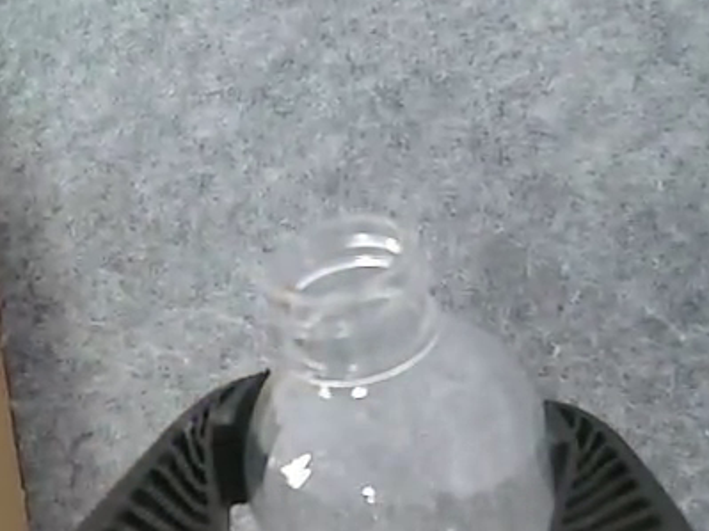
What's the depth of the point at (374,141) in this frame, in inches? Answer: 9.8
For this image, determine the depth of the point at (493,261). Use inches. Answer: 8.7
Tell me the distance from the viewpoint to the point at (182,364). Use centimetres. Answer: 24.1
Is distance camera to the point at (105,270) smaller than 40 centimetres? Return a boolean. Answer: true
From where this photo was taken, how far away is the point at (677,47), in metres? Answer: 0.225
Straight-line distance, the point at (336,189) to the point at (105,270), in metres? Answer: 0.079
